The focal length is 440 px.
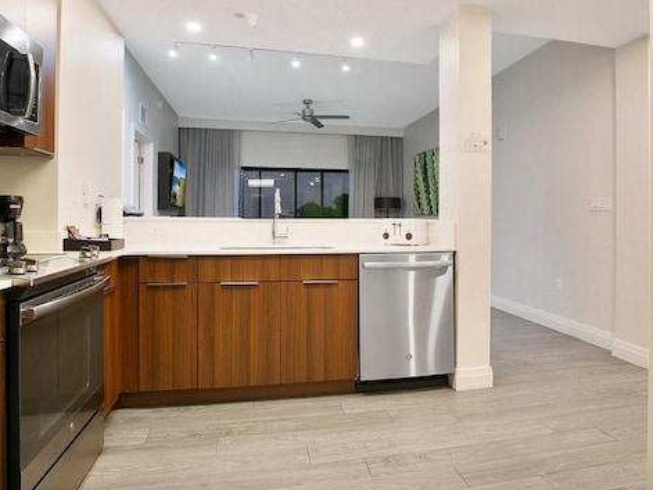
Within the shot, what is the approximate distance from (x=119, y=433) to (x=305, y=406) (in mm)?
976

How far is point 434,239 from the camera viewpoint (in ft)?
10.5

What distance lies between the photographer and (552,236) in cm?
426

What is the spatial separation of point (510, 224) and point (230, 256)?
11.9 ft

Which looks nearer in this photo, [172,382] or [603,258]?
[172,382]

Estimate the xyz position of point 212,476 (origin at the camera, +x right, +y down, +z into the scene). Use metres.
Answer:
(-0.48, 0.99, 1.98)

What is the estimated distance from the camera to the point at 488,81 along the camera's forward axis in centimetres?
285

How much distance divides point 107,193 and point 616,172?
3.96 meters

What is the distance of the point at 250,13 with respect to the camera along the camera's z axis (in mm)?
2998

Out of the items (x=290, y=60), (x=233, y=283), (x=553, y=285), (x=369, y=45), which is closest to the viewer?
(x=233, y=283)

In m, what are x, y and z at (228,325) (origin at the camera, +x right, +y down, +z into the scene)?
(-0.58, 0.48, 2.71)

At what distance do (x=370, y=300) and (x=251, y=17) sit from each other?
2.10 meters

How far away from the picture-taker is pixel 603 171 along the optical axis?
3.55 metres

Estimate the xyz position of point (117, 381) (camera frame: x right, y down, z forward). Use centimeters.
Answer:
(-117, 76, 266)

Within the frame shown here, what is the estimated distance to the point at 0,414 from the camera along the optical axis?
1409 mm

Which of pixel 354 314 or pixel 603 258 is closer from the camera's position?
pixel 354 314

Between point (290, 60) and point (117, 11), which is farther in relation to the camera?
point (290, 60)

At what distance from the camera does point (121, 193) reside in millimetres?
3603

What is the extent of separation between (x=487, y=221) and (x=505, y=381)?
112cm

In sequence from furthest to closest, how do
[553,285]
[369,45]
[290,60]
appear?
[290,60], [553,285], [369,45]

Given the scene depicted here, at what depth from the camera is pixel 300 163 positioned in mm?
8818

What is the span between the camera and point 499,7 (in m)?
2.78

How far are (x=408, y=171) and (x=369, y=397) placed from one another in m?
6.44
